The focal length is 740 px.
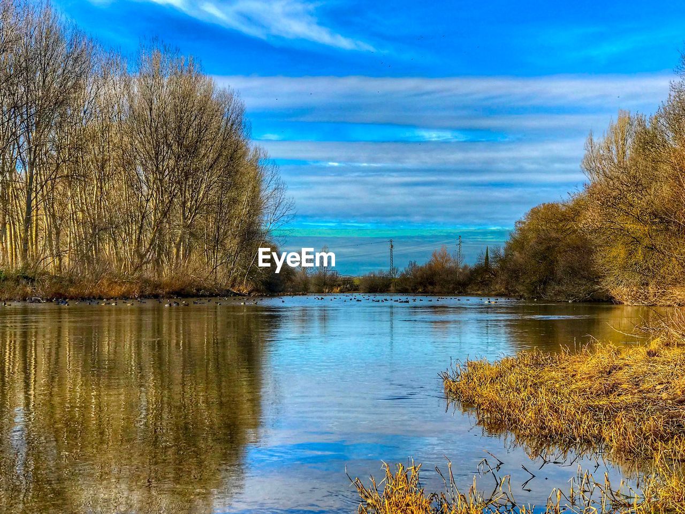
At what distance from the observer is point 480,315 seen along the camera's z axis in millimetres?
33188

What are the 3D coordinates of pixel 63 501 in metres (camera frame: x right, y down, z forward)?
(-2.09, 1.83, 5.52)

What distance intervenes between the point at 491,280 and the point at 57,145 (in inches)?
1905

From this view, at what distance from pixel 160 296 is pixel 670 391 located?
42.7 meters

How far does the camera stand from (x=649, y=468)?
22.6ft

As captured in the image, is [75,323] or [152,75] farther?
[152,75]

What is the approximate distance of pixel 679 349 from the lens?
10570mm

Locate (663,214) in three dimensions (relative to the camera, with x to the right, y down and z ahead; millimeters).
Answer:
(7653, -1013, 17531)

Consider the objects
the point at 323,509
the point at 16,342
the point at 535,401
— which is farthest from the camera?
the point at 16,342

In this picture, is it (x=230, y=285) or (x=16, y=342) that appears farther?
(x=230, y=285)

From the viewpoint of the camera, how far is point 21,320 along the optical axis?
25438 millimetres

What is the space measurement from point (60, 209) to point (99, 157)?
5660 millimetres

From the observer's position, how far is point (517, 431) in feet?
27.6

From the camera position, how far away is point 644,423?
7871mm

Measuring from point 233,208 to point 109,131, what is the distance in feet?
39.0

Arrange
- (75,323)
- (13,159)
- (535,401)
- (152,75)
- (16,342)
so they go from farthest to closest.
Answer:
(152,75)
(13,159)
(75,323)
(16,342)
(535,401)

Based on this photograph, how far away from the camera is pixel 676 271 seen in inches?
625

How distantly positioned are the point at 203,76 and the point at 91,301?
20.5 metres

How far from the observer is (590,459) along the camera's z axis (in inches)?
287

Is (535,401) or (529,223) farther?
(529,223)

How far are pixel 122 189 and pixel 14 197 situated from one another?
32.0 ft

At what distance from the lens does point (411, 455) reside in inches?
284

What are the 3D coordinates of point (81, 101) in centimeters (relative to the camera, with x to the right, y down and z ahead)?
(-1726, -1026, 4859)
